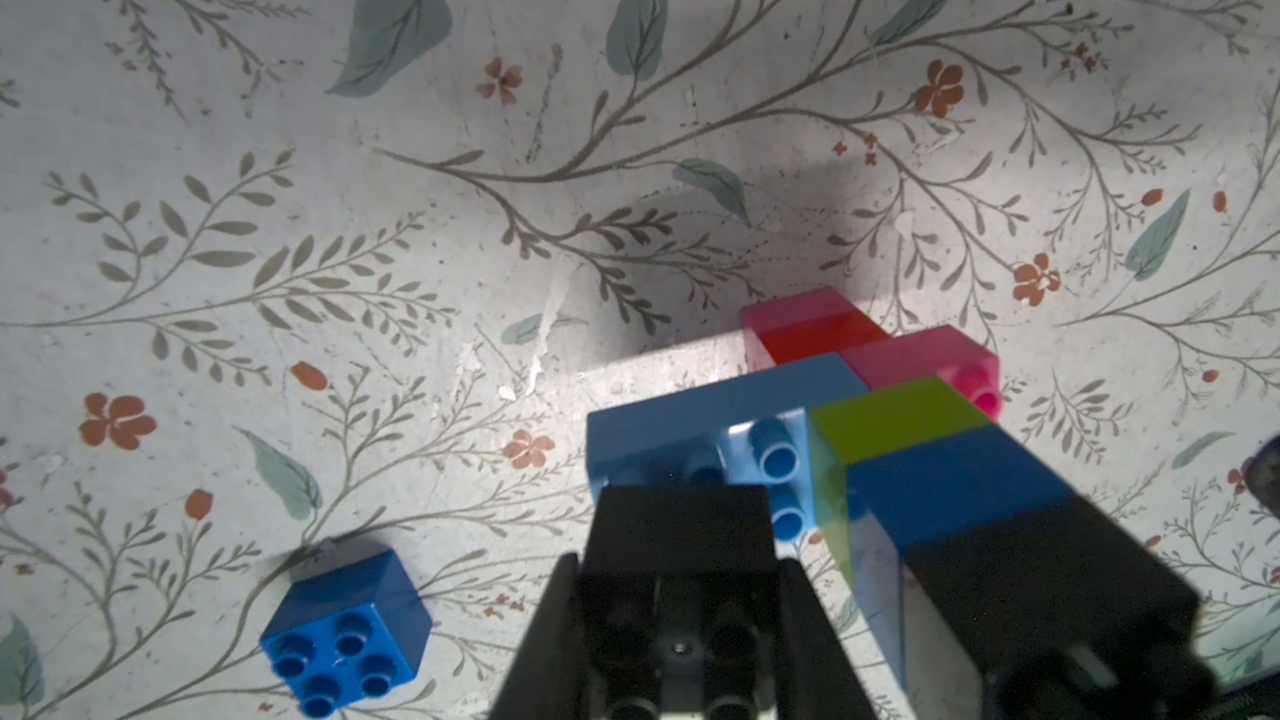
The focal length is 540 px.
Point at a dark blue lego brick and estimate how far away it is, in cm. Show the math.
Pixel: (342, 639)
Edges: (317, 576), (378, 697)
Size in pixels = sqrt((378 - 317)**2 + (697 - 576)**2) = 136 px
True size ~ 3.8 cm
Distance = focal length * true size / size in pixels = 540 * 3.8 / 136 = 15.1 cm
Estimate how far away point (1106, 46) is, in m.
0.171
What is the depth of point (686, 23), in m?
0.143
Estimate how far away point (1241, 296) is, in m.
0.214
